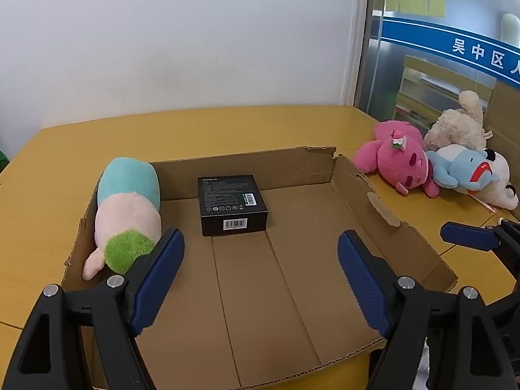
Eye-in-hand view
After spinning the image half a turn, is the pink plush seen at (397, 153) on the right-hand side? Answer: no
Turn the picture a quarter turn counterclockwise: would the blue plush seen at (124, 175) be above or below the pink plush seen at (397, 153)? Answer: below
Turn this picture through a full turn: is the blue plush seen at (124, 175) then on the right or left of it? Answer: left
